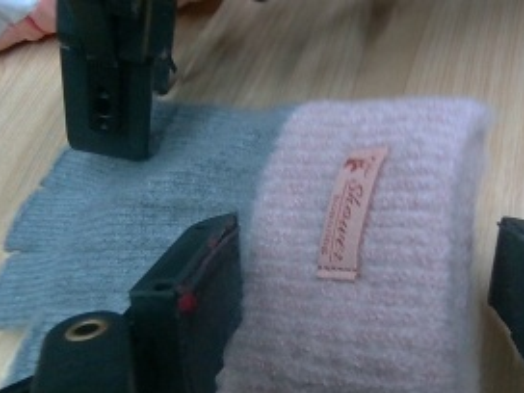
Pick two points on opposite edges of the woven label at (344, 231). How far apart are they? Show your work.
Real size: about 3.5 cm
Edges: (333, 278), (364, 151)
Size in pixels = sqrt((364 - 333)^2 + (278 - 151)^2) = 131 px
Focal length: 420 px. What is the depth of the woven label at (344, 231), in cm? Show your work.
Distance = focal length * real size / size in pixels = 420 * 3.5 / 131 = 11.2 cm
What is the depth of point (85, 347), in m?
0.061
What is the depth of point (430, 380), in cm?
8.7
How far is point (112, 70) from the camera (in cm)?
12.5
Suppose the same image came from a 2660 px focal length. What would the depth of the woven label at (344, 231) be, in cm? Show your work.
Distance = focal length * real size / size in pixels = 2660 * 3.5 / 131 = 71.1 cm
